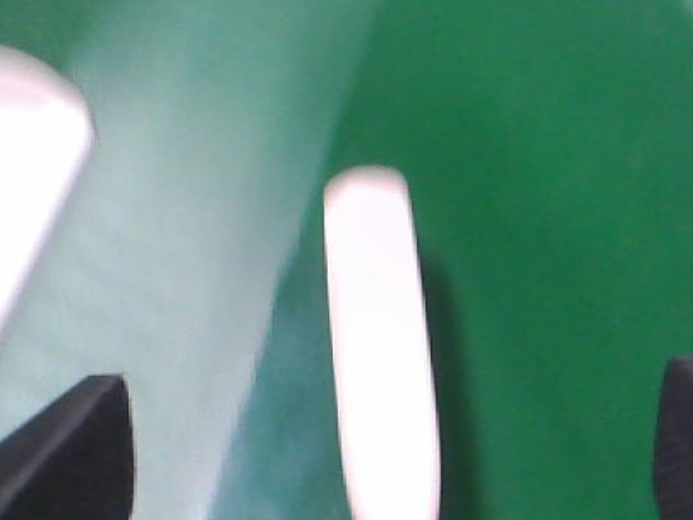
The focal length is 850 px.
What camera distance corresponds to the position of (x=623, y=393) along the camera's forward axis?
0.38 metres

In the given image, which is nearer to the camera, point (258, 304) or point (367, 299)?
point (367, 299)

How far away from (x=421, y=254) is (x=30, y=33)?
0.27m

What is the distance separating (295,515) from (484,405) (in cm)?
9.4

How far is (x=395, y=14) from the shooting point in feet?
1.60

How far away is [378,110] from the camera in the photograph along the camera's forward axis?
0.46 m

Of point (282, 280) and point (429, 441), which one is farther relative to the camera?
point (282, 280)

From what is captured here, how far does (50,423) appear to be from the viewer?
107 millimetres

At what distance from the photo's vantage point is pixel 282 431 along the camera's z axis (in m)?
0.38

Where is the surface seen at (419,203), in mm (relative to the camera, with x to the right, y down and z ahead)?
(38, -29, 431)

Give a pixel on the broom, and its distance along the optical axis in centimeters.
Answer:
(381, 347), 33.9 centimeters

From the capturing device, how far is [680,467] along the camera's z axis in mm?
106

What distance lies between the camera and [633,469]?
364 millimetres

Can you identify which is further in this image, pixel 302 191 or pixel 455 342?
pixel 302 191

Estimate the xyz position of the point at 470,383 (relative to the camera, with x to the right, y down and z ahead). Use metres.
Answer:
(0.057, 0.056, 0.386)

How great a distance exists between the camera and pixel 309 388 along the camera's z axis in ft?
1.28

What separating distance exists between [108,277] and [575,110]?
0.26m

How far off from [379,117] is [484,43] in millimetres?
77
